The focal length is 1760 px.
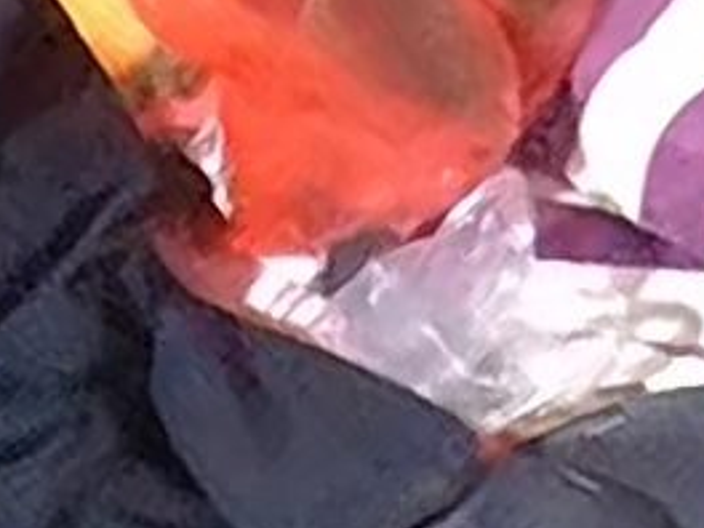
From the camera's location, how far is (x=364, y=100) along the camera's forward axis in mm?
804

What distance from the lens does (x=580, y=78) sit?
0.906 meters

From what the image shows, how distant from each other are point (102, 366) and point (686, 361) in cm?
29.9

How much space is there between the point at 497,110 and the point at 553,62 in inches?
4.41

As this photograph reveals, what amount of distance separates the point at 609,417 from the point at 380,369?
124 mm

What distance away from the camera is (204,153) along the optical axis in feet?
2.998

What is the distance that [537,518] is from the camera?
782 millimetres

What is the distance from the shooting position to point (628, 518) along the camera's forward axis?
0.784m

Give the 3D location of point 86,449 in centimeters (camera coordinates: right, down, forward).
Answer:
(-12.6, 8.8, 83.8)

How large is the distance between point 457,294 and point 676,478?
14.1 centimetres

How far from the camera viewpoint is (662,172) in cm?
86.1

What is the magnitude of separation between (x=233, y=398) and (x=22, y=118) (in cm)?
16.5

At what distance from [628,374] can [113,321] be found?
0.263 metres

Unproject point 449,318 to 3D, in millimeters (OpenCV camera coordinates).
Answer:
(46, 26, 824)

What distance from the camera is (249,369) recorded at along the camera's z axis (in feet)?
2.796

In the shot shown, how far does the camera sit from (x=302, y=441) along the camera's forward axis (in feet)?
2.795

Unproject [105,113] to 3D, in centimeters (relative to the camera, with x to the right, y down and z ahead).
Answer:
(-11.4, -7.0, 82.5)

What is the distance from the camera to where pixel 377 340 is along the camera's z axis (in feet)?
2.792
